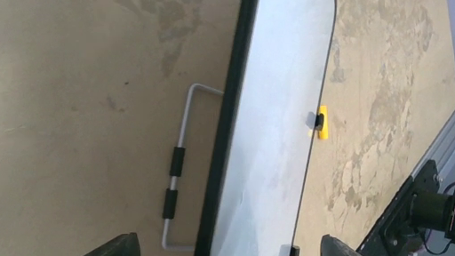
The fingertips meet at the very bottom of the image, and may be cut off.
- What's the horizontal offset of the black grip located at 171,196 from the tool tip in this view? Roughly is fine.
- 0.06 m left
